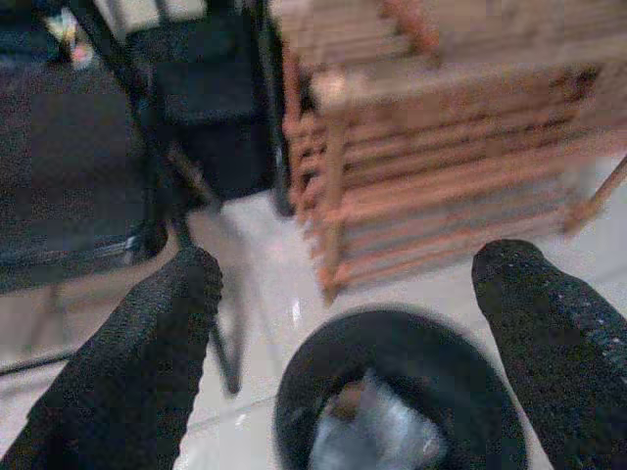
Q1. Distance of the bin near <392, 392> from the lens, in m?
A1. Approximately 0.583 metres

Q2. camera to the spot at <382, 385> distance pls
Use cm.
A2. Approximately 58.3 centimetres

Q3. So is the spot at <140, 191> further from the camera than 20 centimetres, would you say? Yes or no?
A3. Yes

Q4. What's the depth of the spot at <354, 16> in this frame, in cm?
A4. Approximately 46.2 centimetres

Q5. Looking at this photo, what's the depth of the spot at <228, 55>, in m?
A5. Approximately 0.821 metres

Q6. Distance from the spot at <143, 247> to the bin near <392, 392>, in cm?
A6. Approximately 40.2 centimetres

